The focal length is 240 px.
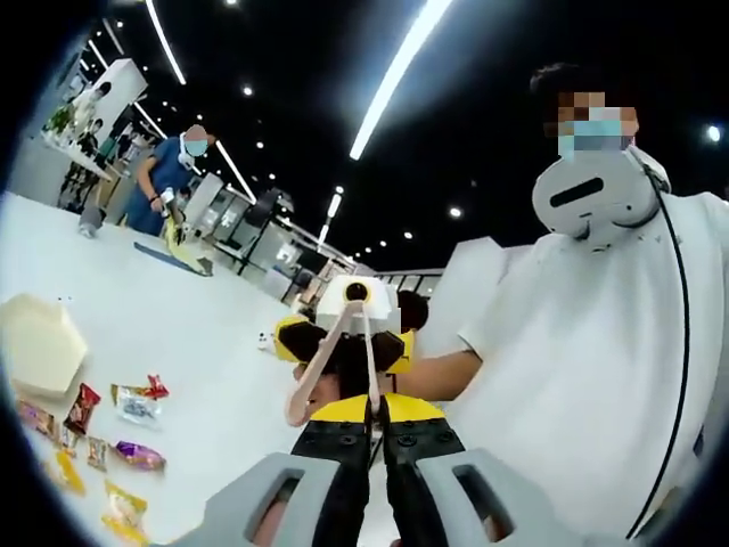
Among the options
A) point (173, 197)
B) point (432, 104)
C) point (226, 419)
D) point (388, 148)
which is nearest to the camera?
point (226, 419)

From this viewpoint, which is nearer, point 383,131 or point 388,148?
point 383,131

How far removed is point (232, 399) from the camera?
1.291ft

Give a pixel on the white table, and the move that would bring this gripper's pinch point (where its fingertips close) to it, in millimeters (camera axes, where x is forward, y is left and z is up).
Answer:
[195,331], offset (415, 491, -87)

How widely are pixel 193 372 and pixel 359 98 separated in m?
2.833

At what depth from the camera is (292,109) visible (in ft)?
8.717

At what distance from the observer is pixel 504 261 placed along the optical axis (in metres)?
2.529

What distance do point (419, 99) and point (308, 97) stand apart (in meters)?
1.529

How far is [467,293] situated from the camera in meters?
2.736

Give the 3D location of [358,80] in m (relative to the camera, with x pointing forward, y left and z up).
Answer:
(1.864, 0.129, 2.104)

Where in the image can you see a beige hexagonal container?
[40,342]

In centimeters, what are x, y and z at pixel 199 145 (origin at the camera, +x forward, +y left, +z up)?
(104.3, 106.7, 85.5)

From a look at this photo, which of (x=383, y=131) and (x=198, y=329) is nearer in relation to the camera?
(x=198, y=329)

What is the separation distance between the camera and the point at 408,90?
5.620 ft

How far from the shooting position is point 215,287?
1050 millimetres

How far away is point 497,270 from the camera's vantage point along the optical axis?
2.531 metres

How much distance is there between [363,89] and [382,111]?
57.8 cm

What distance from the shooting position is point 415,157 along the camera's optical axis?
2.576 m

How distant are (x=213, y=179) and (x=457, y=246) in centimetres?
585.5
